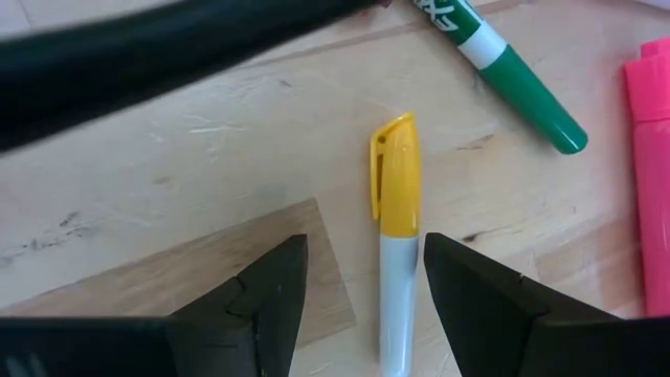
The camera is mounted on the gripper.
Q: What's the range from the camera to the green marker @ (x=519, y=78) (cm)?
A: 8.6 cm
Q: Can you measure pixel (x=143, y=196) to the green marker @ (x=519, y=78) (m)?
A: 0.095 m
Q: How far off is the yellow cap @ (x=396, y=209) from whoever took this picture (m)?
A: 0.082 m
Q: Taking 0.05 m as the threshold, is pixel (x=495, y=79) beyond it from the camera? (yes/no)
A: Yes
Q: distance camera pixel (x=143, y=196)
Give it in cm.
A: 7.4 cm
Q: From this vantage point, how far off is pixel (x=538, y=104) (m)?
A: 0.086 m
